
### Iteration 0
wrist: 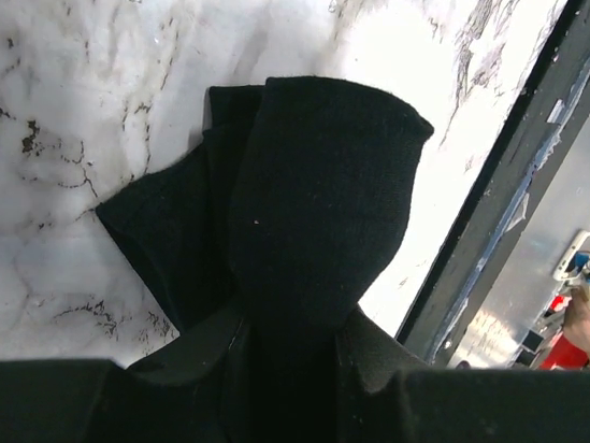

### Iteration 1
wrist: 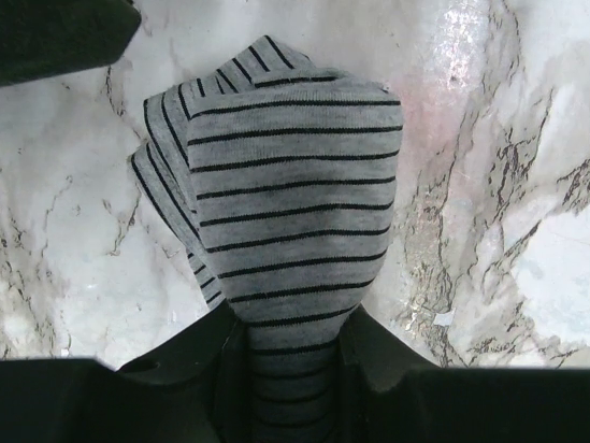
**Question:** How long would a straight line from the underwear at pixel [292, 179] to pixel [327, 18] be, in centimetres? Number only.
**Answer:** 6.9

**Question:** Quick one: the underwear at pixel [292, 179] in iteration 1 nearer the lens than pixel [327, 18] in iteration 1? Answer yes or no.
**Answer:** Yes

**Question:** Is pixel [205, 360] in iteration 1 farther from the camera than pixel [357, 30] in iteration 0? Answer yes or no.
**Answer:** No

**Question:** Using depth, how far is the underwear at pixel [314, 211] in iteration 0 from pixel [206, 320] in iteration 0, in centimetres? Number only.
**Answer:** 3.6

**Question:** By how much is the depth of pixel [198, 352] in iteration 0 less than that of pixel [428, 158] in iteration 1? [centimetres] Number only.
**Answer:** 6.1

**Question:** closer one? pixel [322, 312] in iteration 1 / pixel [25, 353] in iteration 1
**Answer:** pixel [322, 312] in iteration 1

